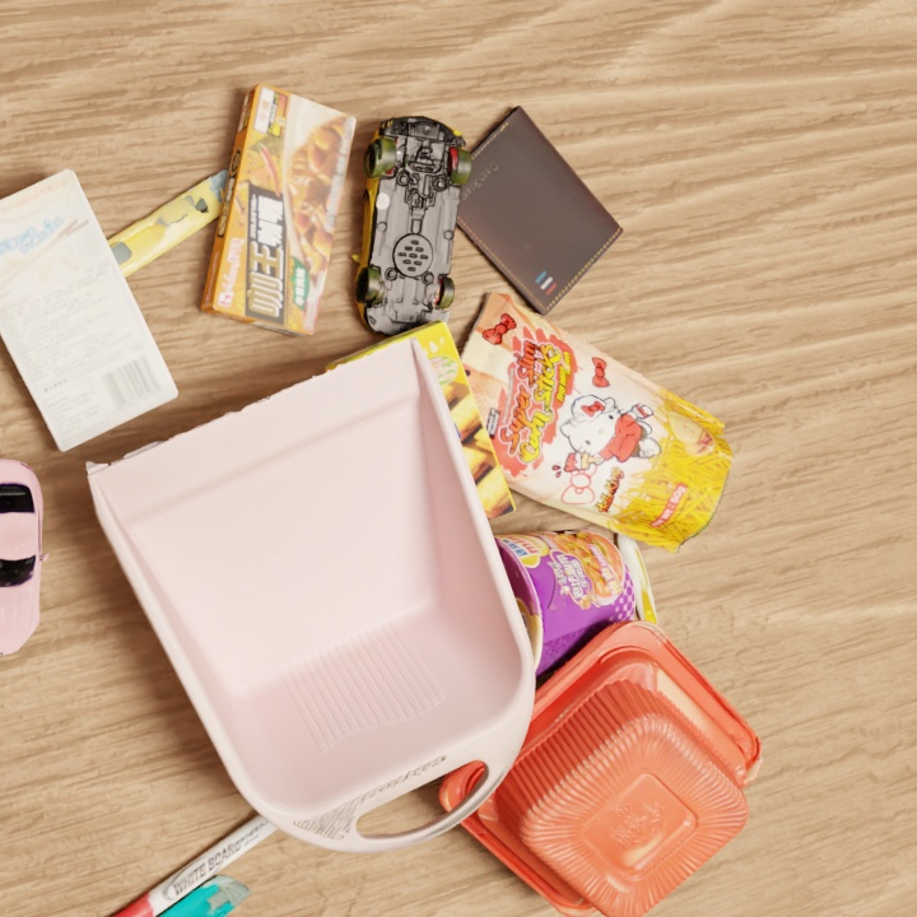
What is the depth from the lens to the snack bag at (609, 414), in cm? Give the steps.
Opposite edges: (461, 350), (717, 505)
Actual span parallel to the image plane ≈ 21.5 cm
Apparent span = √((717 − 461)² + (505 − 350)²) = 299 px
Focal length ≈ 1170 px
Depth = focal length × actual span / apparent span = 1170 × 21.5 / 299 = 84.1 cm
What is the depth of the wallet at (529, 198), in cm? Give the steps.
Opposite edges: (473, 149), (585, 273)
Actual span parallel to the image plane ≈ 12.1 cm
Apparent span = √((585 − 473)² + (273 − 149)²) = 167 px
Depth = focal length × actual span / apparent span = 1170 × 12.1 / 167 = 84.8 cm
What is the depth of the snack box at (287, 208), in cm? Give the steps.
Opposite edges: (305, 98), (257, 326)
Actual span parallel to the image plane ≈ 15.6 cm
Apparent span = √((305 − 257)² + (326 − 98)²) = 233 px
Depth = focal length × actual span / apparent span = 1170 × 15.6 / 233 = 78.3 cm
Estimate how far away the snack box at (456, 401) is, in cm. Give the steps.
Opposite edges: (418, 327), (491, 519)
Actual span parallel to the image plane ≈ 14.0 cm
Apparent span = √((491 − 418)² + (519 − 327)²) = 205 px
Depth = focal length × actual span / apparent span = 1170 × 14.0 / 205 = 79.9 cm
